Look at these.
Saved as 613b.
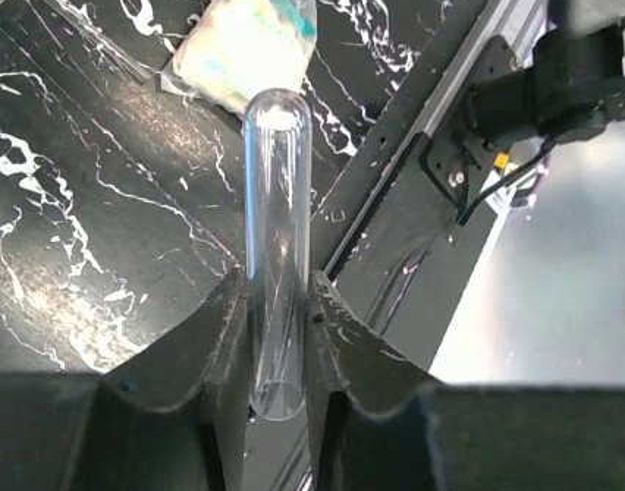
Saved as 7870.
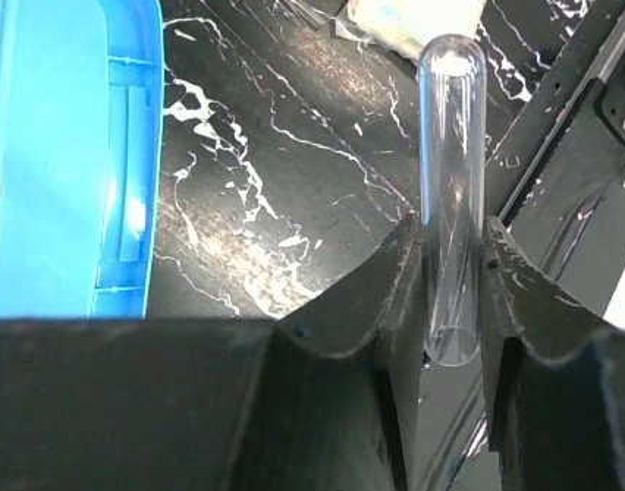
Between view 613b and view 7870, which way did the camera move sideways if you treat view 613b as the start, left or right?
left
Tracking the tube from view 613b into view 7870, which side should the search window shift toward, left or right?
right
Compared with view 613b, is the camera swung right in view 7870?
no
